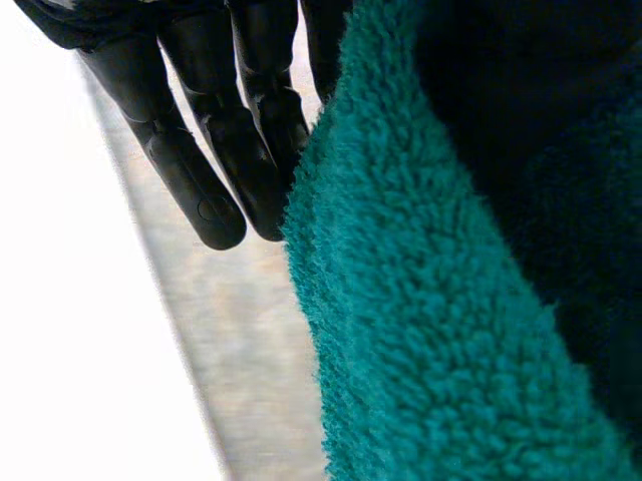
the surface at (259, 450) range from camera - 53.5 centimetres
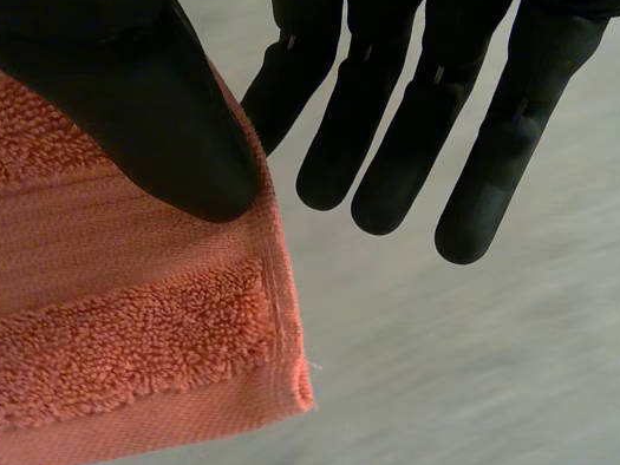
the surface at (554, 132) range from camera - 55.1 centimetres
